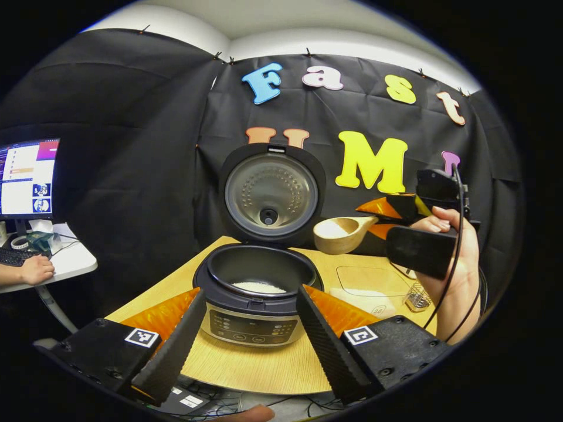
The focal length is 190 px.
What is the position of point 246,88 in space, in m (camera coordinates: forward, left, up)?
(0.844, 0.167, 0.812)

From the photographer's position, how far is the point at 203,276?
0.764 feet

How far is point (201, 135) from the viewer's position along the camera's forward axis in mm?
859

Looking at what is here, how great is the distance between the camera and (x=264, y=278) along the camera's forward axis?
0.378 m

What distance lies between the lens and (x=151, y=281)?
2.497 ft

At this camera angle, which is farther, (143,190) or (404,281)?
(143,190)

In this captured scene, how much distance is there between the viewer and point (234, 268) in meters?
0.347

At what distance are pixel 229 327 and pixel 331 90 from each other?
1.058 metres

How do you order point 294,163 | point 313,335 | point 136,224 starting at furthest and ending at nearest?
point 136,224, point 294,163, point 313,335

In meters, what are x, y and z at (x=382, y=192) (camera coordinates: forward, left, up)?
(0.725, -0.446, 0.090)

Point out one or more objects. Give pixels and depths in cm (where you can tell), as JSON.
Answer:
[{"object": "wooden spoon", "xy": [342, 233]}, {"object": "round wooden table", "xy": [254, 366]}, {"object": "wire chopstick holder", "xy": [416, 297]}, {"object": "rice cooker", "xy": [254, 293], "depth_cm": 20.8}, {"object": "monitor", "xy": [20, 176]}]

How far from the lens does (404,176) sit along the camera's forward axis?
68.0 centimetres

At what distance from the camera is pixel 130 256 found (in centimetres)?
66.5

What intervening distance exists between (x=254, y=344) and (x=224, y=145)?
0.924m

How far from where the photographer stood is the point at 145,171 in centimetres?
67.5

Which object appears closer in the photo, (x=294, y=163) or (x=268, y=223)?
(x=294, y=163)

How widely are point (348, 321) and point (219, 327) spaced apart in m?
0.191

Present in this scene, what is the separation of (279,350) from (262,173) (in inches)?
14.52
